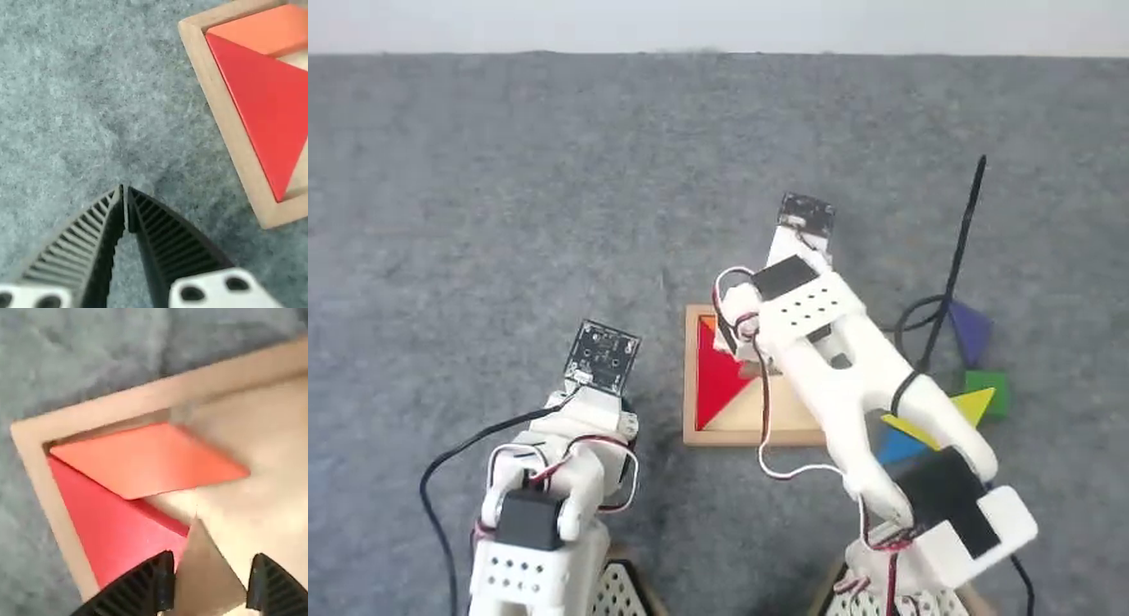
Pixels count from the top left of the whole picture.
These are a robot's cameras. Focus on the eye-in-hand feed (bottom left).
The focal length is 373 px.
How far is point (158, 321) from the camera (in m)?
0.13
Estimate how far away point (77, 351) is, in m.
0.14
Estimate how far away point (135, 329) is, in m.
0.13
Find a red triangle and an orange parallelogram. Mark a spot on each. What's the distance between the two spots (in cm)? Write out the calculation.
Red triangle: pixel (110, 527), depth ≈ 15.4 cm
Orange parallelogram: pixel (148, 459), depth ≈ 14.2 cm
Difference in the image plane ≈ 3.2 cm
Depth difference = 15.4 - 14.2 = 1.2 cm
Straight-line distance = sqrt(difference in the image plane^2 + depth difference^2) = sqrt(3.2^2 + 1.2^2) = 3.4 cm
